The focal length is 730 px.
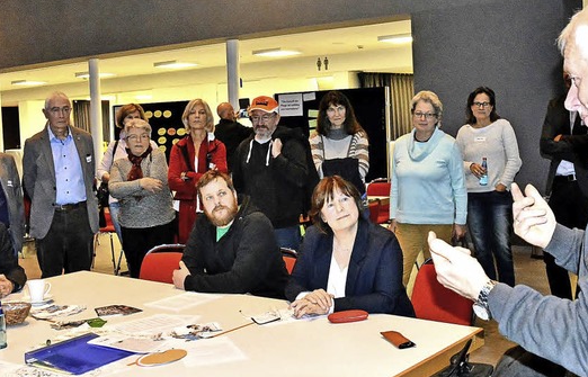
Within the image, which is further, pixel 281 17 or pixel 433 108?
pixel 281 17

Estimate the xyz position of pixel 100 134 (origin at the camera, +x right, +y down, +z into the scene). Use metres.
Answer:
(-2.82, -0.79, 10.60)

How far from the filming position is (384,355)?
235 cm

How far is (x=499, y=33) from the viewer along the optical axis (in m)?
6.90

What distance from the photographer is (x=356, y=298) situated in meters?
2.97

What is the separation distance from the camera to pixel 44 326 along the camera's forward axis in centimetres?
289

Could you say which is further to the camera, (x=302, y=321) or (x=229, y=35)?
(x=229, y=35)

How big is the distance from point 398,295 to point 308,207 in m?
2.20

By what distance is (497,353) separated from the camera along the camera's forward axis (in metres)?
4.44

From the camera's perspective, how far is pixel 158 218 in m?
5.44

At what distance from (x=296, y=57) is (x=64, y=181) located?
25.4ft

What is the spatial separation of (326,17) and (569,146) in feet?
13.7

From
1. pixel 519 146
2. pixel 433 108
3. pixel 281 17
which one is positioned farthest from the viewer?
pixel 281 17

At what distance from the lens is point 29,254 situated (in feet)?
30.1

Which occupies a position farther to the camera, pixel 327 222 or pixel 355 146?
pixel 355 146

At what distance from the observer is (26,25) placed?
1109 cm

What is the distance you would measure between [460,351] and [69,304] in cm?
176

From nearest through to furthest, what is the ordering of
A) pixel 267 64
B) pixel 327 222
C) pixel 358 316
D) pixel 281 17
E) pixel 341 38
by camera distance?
pixel 358 316
pixel 327 222
pixel 281 17
pixel 341 38
pixel 267 64

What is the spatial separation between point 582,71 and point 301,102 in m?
8.90

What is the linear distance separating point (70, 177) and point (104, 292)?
2.08m

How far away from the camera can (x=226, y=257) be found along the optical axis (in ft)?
12.3

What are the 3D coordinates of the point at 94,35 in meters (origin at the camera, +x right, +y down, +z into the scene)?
(-2.82, -2.16, 10.20)

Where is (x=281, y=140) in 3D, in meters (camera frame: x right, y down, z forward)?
(-0.09, -0.34, 5.14)
